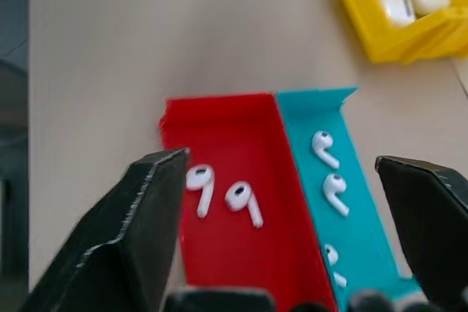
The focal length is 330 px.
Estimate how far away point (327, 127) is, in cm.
26.7
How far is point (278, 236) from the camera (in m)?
0.22
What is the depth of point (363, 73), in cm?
31.1
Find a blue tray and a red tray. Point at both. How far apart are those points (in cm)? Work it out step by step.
Blue tray: at (365, 245), depth ≈ 23.8 cm
Red tray: at (200, 182), depth ≈ 20.5 cm
Offset in the image plane ≈ 12.5 cm
Depth offset = 23.8 − 20.5 = 3.3 cm
Distance = √(offset in the image plane² + depth offset²) = √(12.5² + 3.3²) = 12.9 cm
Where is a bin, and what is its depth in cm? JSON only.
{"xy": [431, 34], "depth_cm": 27.7}
